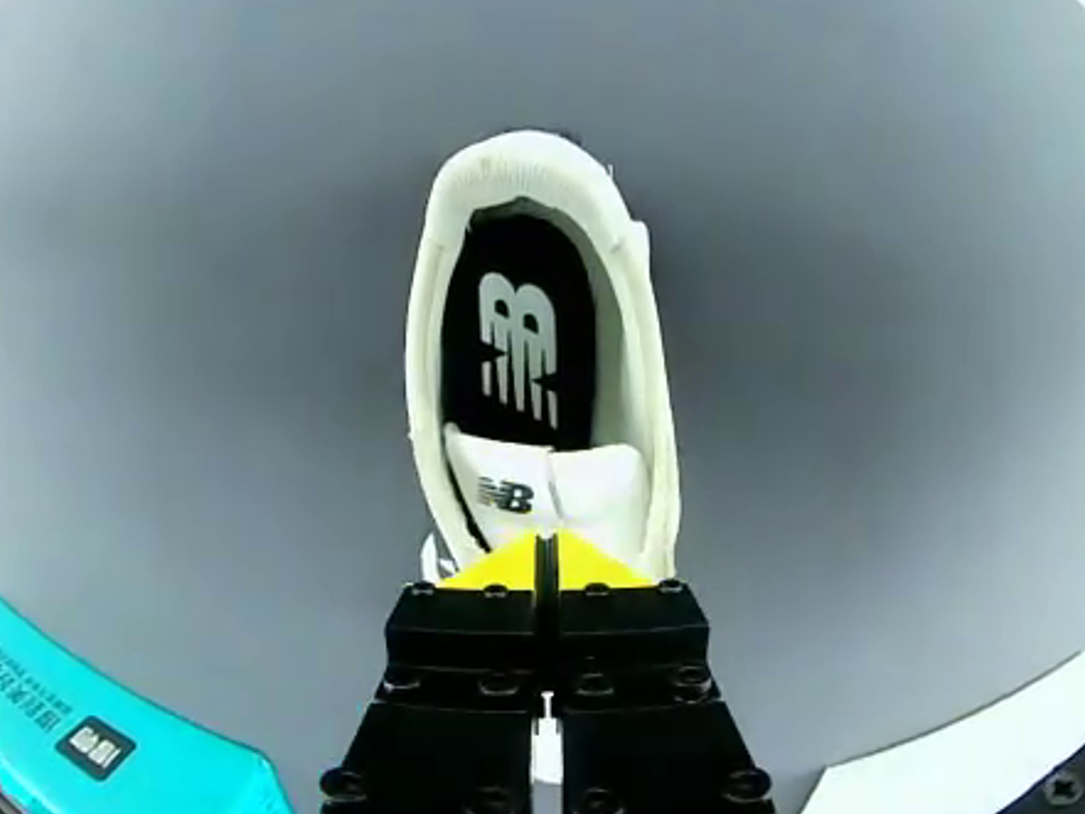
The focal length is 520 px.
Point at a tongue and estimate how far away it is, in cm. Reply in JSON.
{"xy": [517, 488], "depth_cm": 13.3}
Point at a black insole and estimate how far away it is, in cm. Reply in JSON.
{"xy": [517, 360], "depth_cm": 19.3}
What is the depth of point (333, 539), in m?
0.236
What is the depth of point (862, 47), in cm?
22.5
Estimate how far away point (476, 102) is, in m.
0.229
